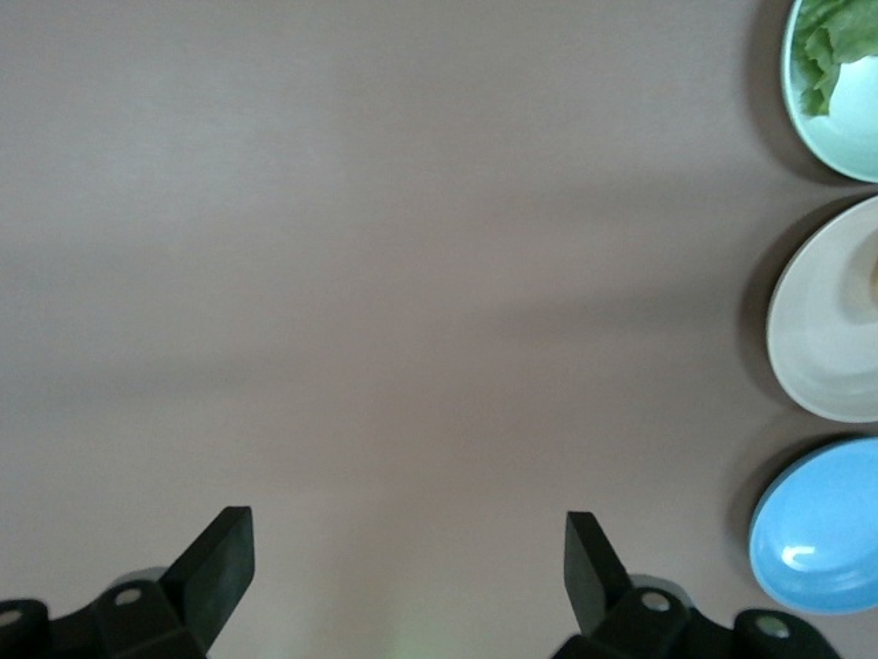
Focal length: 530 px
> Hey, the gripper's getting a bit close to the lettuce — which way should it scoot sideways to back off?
left
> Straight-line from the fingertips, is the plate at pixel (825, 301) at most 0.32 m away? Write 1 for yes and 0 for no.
0
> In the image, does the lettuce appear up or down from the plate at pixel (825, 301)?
up
